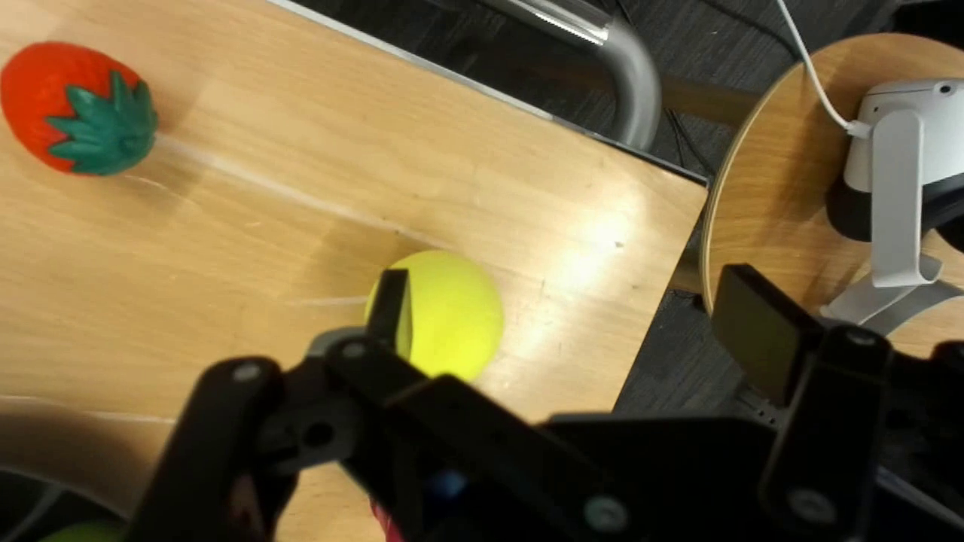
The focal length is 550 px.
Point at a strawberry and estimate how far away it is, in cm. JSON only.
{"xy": [71, 110], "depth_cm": 17.6}
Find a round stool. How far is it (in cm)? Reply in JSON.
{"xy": [741, 196], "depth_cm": 40.5}
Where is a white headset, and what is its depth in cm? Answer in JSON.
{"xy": [896, 181], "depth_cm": 38.4}
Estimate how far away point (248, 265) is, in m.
0.247
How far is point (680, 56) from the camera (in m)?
1.113
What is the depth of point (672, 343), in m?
1.376
